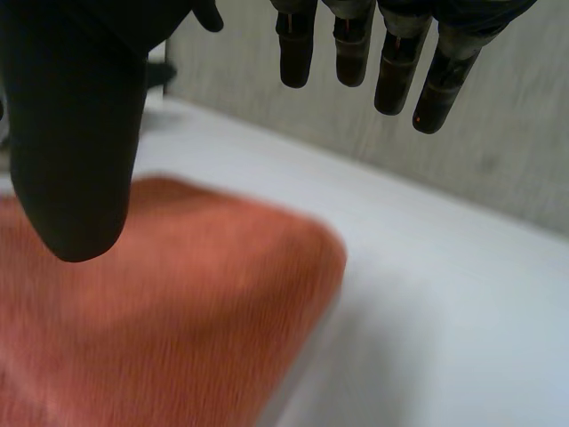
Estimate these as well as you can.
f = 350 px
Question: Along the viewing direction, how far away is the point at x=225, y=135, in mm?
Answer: 664 mm

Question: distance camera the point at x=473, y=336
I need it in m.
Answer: 0.261 m

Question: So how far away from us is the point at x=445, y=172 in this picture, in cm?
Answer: 58.9 cm

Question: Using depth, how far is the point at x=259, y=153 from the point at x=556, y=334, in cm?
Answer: 45.7 cm

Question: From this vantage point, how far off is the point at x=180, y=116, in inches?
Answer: 28.8 in

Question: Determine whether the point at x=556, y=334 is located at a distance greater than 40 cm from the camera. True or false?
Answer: False

